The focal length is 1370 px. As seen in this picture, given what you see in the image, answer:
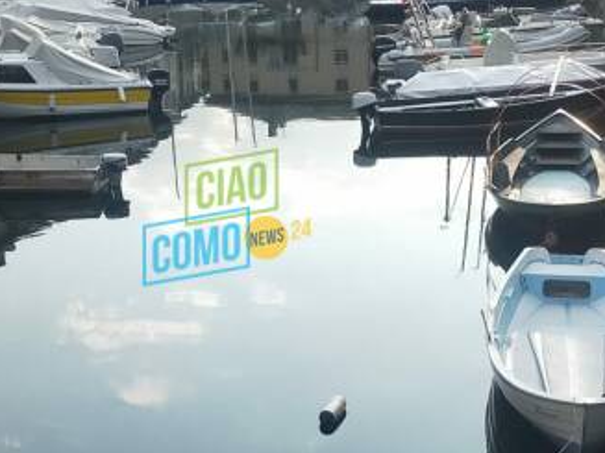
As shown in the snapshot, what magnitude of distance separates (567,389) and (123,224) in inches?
437

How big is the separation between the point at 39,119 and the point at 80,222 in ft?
26.0

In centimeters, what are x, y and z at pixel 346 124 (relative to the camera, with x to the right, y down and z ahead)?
(101, -235, 3181)

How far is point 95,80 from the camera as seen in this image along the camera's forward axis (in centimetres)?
3040

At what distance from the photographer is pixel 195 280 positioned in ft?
66.0

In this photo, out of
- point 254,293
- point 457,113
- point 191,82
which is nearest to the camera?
point 254,293

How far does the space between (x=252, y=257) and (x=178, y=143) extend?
910 centimetres

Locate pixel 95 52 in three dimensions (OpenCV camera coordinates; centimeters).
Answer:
(-520, -436, 3414)

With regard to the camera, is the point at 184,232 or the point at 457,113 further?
the point at 457,113

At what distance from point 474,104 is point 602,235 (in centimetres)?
736

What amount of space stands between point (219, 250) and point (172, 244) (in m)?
0.77

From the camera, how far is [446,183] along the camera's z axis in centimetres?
2560

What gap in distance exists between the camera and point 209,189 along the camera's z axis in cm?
2597

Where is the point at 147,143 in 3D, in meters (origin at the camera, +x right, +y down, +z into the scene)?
(-3.37, -1.80, 29.57)

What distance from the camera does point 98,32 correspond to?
122 feet

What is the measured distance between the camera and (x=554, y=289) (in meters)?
15.3

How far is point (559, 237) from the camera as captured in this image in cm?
2111

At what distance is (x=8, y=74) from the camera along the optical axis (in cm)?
2998

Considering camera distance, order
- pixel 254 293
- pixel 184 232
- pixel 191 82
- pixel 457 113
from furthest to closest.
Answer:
pixel 191 82 → pixel 457 113 → pixel 184 232 → pixel 254 293

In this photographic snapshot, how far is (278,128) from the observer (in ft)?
104

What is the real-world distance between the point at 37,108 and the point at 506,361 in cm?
1844
